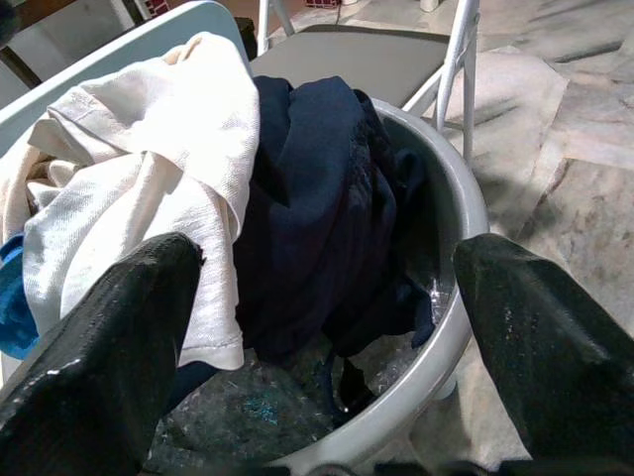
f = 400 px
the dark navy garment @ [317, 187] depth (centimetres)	18.4
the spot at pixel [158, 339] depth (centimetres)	7.6
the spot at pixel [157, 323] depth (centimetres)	7.5
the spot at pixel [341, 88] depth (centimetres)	23.7
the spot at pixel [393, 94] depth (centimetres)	63.4
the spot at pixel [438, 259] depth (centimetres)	27.5
